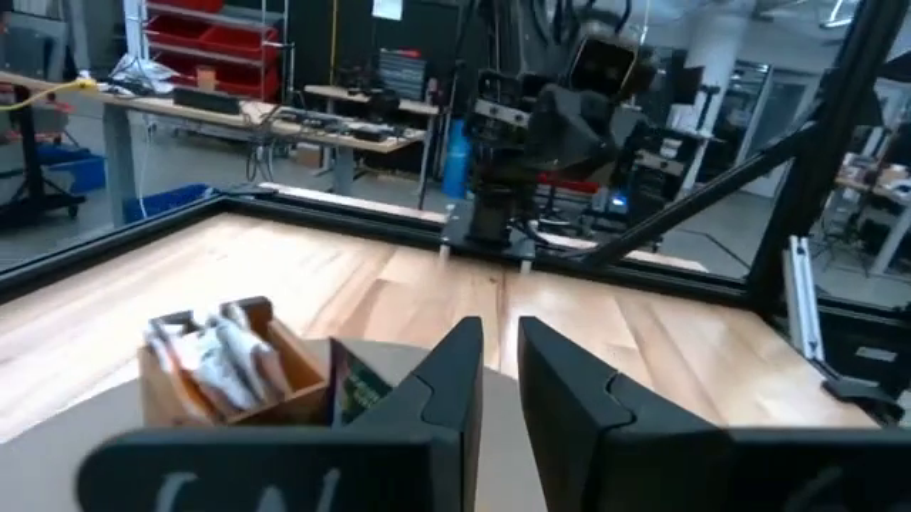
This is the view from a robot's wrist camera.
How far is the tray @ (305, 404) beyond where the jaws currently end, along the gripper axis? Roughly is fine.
Around 4 inches.
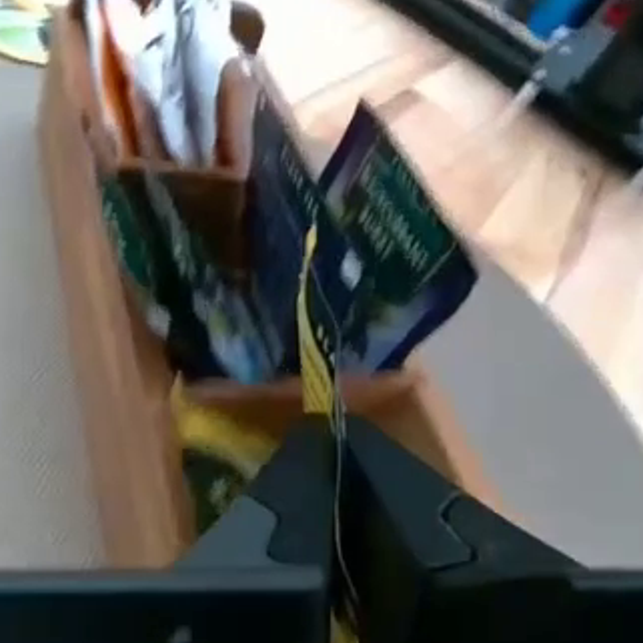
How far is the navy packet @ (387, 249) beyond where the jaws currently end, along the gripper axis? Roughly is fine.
Around 3 inches.
